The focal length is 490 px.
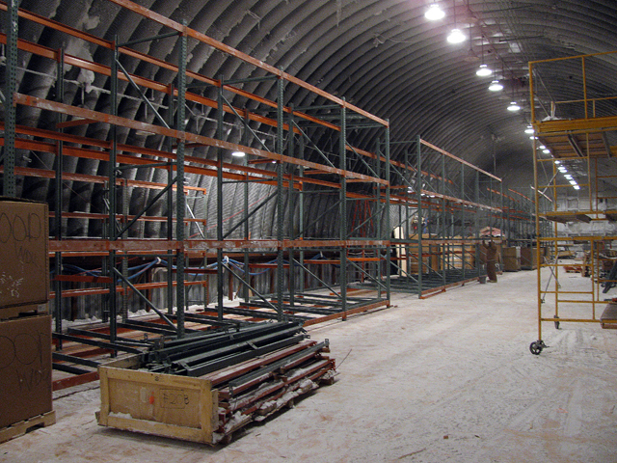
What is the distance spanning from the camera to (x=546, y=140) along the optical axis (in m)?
8.05

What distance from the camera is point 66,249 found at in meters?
5.39

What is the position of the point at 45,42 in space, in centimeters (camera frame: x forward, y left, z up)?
(843, 452, 324)

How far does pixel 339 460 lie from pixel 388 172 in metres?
10.1

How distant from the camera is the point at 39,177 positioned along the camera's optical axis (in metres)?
8.85

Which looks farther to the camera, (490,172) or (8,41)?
(490,172)

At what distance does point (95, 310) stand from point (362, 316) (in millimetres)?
5849

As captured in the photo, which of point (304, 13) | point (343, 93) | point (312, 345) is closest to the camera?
point (312, 345)

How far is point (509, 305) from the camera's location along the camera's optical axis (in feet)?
42.8

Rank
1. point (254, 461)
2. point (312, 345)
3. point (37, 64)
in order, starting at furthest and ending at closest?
point (37, 64), point (312, 345), point (254, 461)

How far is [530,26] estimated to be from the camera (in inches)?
627

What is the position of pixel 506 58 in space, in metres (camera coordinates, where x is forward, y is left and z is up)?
(19.44, -7.85, 6.86)

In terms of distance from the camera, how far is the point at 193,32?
7.15 m

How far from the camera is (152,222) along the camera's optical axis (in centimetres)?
1166

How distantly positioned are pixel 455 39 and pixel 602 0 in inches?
150

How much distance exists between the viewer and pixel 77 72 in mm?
8977

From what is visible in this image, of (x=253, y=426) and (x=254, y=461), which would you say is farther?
(x=253, y=426)

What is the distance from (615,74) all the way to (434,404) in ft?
58.9

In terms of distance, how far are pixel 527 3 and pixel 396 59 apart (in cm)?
432

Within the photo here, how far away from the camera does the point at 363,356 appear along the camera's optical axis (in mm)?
7414

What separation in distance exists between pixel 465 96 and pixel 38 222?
21386 mm

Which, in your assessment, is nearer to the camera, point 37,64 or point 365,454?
point 365,454

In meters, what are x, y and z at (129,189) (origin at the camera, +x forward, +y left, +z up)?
(11.23, 4.09, 0.96)
